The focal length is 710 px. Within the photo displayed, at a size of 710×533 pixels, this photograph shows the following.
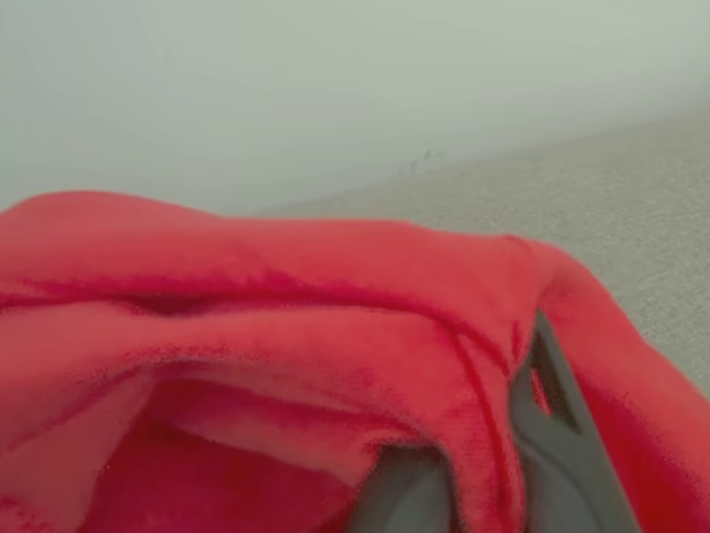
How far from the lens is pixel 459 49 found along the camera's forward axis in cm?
68.8

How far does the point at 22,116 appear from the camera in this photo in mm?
595

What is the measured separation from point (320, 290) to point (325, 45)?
0.581 metres

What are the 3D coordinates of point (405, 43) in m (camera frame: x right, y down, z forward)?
(0.047, -0.205, 0.666)

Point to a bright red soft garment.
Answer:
(153, 365)

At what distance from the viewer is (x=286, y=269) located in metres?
0.098

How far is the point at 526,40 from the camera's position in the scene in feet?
2.315

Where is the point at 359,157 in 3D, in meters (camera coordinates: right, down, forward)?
(0.006, -0.109, 0.729)

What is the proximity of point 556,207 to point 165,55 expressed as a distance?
371 mm

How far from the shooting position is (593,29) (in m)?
0.726

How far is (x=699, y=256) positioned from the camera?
336 mm

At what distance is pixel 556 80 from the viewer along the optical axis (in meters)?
0.749

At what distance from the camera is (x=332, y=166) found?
0.725 m

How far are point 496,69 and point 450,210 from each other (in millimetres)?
388

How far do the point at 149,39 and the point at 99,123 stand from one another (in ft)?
0.271
